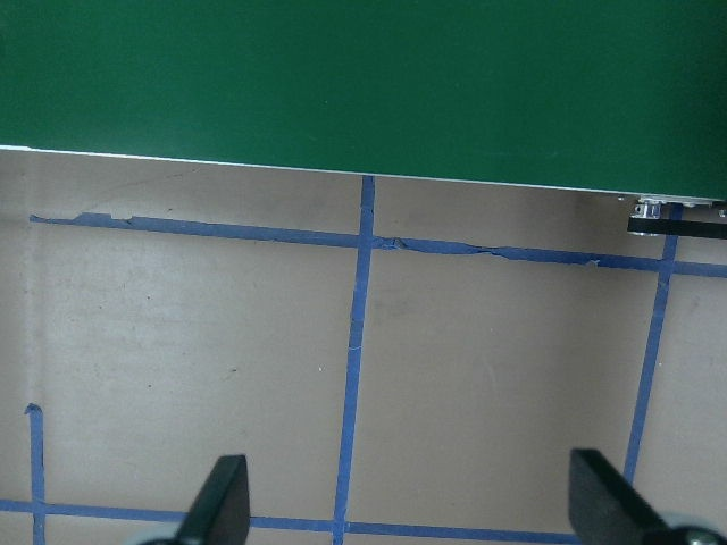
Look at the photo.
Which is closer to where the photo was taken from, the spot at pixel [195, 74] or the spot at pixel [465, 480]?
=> the spot at pixel [195, 74]
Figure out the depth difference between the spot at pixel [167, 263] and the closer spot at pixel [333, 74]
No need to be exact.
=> 3 inches
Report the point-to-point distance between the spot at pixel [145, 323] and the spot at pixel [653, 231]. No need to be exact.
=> 15 inches
